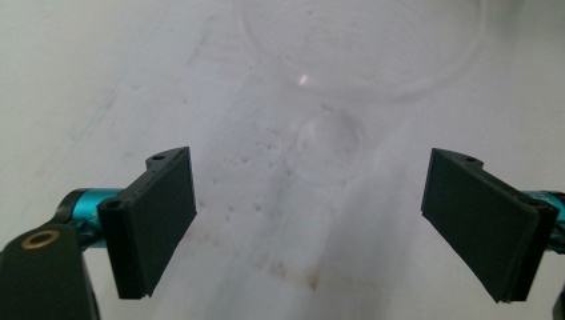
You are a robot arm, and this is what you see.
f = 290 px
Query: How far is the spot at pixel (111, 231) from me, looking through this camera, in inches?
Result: About 2.6 inches.
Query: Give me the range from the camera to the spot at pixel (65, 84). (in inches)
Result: About 7.4 inches.
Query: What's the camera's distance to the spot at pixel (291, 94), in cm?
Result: About 17.9 centimeters from the camera.
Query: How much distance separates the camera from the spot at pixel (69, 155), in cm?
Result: It's about 16.4 centimeters away.
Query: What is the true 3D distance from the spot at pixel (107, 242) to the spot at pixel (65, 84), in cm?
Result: I'd say 17.0 centimeters.
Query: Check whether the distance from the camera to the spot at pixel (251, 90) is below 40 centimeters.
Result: yes
